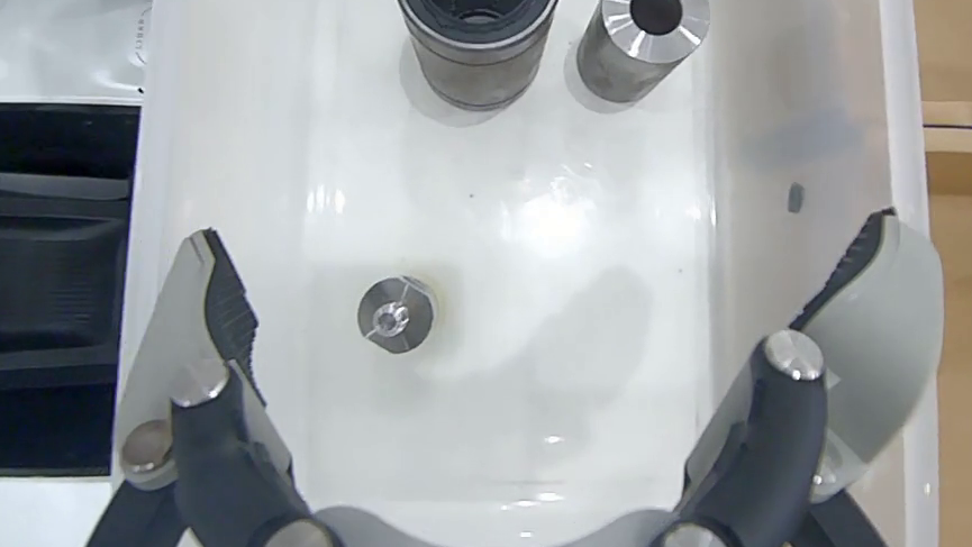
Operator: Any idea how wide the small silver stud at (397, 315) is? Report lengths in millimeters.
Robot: ~24 millimeters
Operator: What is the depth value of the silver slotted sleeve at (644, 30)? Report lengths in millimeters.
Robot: ~192 millimeters
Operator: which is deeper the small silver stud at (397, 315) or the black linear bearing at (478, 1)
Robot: the black linear bearing
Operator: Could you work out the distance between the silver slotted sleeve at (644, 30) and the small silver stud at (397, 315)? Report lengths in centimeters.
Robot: ~12.9 centimeters
